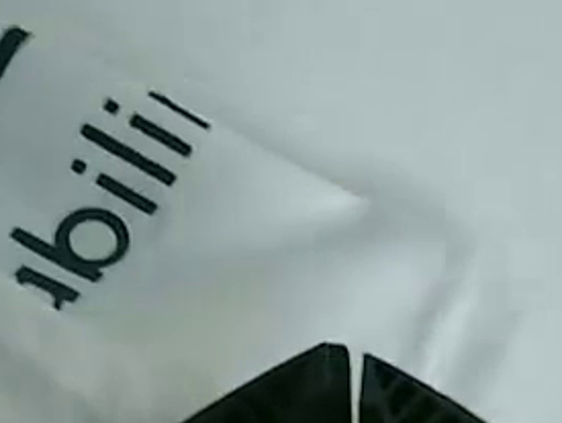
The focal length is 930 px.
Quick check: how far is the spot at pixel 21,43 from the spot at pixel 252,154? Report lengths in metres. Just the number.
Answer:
0.05
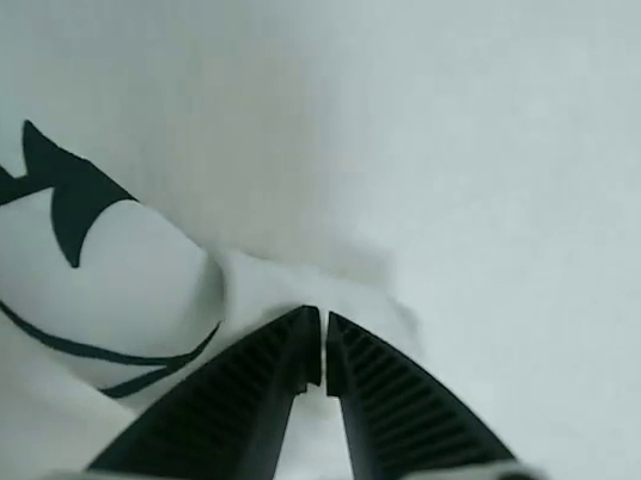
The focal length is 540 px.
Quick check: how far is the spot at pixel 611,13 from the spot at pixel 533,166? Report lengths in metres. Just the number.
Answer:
0.05
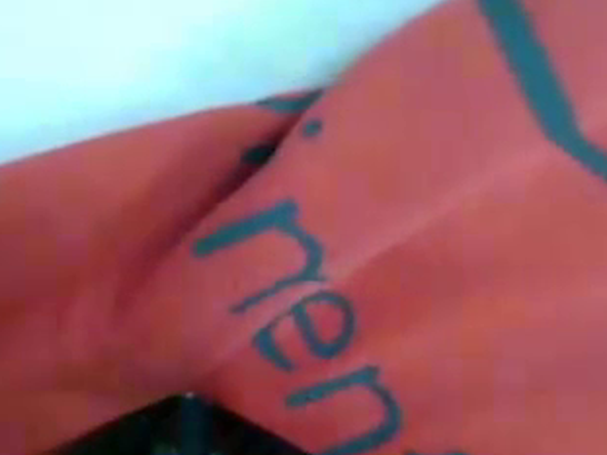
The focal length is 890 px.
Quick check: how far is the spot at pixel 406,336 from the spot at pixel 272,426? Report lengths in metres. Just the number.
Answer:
0.02
